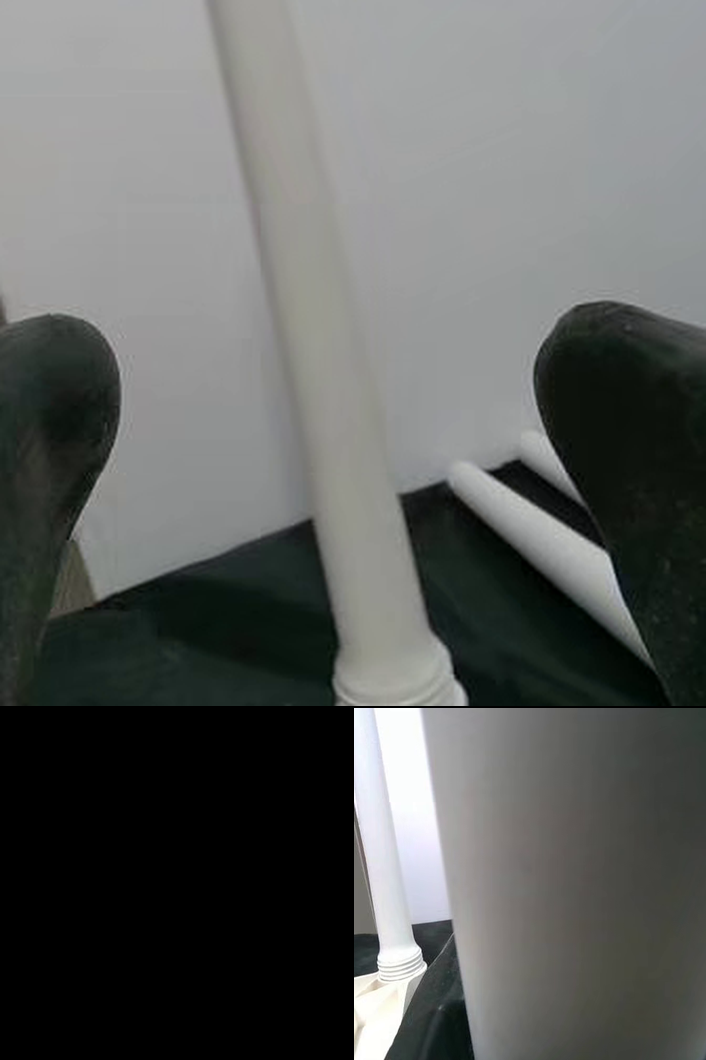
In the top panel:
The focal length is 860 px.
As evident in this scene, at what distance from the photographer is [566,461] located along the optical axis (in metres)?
0.102

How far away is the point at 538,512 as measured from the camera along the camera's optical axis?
538 mm

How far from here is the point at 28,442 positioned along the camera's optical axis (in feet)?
0.236

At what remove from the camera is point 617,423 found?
3.50 inches

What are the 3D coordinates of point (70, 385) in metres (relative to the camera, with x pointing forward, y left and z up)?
(0.085, 0.029, -0.003)

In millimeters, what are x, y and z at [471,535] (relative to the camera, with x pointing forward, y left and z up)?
(563, -74, -114)

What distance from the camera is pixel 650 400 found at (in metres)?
0.082

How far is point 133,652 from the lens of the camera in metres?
0.497

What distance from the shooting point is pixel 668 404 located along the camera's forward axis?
7.9 cm

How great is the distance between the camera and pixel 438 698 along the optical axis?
0.325 metres

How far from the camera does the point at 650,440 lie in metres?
0.082

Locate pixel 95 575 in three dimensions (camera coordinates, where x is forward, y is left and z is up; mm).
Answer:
(521, 158, -136)
